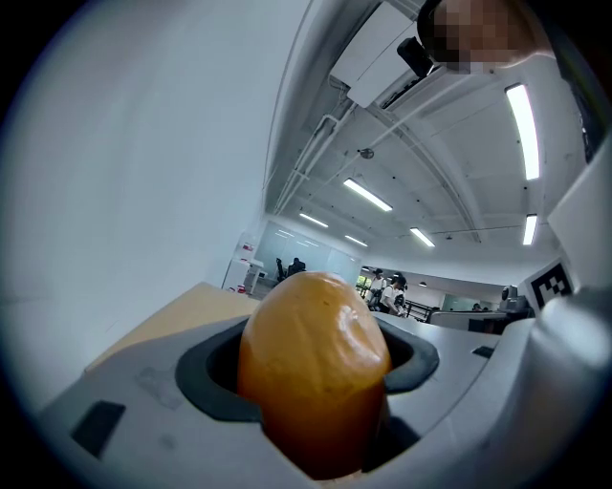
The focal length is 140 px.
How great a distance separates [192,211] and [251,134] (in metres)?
0.557

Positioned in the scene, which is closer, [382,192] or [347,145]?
[347,145]

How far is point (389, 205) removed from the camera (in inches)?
98.18

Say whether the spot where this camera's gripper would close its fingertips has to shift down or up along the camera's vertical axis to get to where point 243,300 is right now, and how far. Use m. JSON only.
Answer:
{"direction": "down", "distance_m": 0.365}

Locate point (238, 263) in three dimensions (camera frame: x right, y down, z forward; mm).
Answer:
(-1024, 293, 2028)

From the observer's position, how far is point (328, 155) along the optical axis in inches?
108.27

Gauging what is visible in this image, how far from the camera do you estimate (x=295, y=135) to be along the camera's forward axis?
2318 millimetres

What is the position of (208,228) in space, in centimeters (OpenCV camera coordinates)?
(-58.7, -8.9, 76.5)

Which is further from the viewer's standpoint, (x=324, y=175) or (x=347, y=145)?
(x=324, y=175)

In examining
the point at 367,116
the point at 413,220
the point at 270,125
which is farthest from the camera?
the point at 413,220

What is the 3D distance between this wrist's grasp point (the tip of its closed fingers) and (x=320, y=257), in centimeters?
552.5

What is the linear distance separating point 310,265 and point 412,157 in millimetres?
4615

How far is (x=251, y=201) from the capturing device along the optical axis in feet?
5.874

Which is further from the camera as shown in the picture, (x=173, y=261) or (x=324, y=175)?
(x=324, y=175)

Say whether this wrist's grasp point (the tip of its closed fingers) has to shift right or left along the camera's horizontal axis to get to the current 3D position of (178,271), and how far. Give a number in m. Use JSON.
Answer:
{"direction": "left", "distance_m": 0.611}

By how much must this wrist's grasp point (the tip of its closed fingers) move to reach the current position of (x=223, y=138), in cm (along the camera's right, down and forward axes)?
(-34.3, -47.7, 34.2)

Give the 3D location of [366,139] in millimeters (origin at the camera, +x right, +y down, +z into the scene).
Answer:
(1003, -1754, 2023)

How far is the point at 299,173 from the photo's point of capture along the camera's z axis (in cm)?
240.8

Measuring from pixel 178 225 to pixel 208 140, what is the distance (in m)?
0.328

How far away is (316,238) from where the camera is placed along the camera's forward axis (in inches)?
217.64

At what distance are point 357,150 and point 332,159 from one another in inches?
25.82

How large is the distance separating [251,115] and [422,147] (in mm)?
2203

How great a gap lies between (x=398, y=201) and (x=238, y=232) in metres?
3.676

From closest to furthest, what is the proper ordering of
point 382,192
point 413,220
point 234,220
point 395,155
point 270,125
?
point 270,125
point 234,220
point 395,155
point 382,192
point 413,220

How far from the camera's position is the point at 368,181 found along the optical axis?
310.6cm

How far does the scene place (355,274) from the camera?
5.826 m

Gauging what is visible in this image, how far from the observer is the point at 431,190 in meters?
2.362
